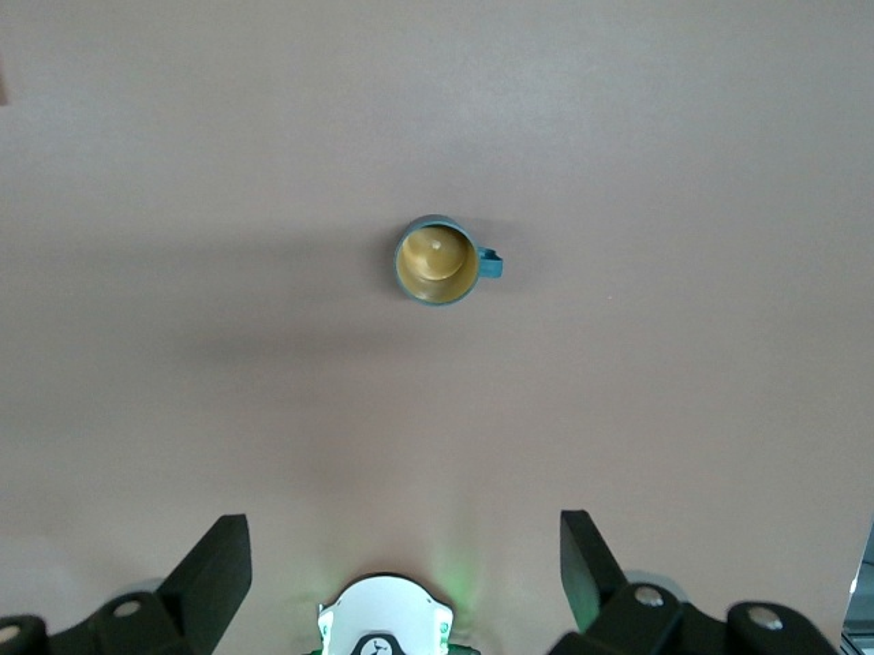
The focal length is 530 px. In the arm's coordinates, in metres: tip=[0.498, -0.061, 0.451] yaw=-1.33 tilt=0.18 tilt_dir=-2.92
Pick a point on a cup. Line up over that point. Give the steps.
Cup: at (441, 262)
Spot straight below the gripper: (427, 266)
Offset right in the picture ≈ 0.016 m
Offset up in the picture ≈ 0.005 m
Picture right, in the arm's axes = (cos(yaw), sin(yaw)) = (cos(-1.33), sin(-1.33)) = (0.238, -0.971)
Picture up, in the arm's axes = (-sin(yaw), cos(yaw)) = (0.971, 0.238)
Move = offset right * picture right + offset up * picture up = 0.016 * (0.238, -0.971) + 0.005 * (0.971, 0.238) = (0.009, -0.014) m
New position = tip + move = (0.498, -0.061) + (0.009, -0.014) = (0.507, -0.075) m
Distance to move = sqrt(0.009^2 + (-0.014)^2) = 0.017 m
Already lined up (within 0.02 m)? 0.017 < 0.02, so yes
